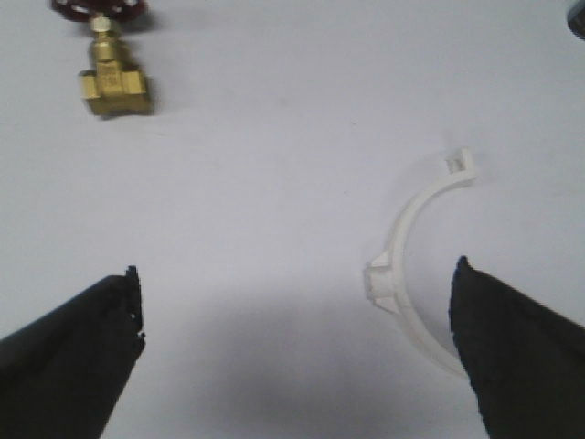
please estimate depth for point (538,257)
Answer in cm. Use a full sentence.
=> Point (538,257) has a depth from the camera of 28.0 cm.
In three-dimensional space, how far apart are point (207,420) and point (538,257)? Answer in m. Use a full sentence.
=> Between point (207,420) and point (538,257), the distance is 0.217 m.
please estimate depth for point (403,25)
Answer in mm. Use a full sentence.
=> Point (403,25) has a depth from the camera of 316 mm.
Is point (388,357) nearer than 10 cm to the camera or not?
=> No.
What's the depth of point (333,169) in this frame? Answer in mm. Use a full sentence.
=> Along the camera's viewing axis, point (333,169) is 283 mm out.
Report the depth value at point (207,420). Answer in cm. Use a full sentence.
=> The depth of point (207,420) is 23.9 cm.
